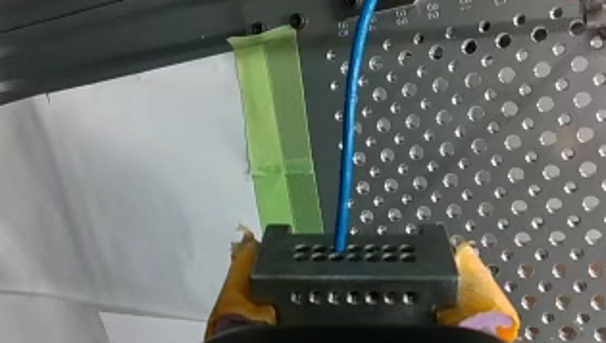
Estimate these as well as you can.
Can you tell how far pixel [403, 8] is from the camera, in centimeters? I'd estimate 36.1 cm.
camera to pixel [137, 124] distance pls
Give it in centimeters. Looks like 47.1 cm.
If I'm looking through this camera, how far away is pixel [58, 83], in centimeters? It's roughly 50.8 cm from the lens.
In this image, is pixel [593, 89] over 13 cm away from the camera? yes
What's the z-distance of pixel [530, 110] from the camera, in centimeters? Looks like 33.6 cm.
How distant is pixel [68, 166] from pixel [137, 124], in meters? About 0.090 m, straight-line.
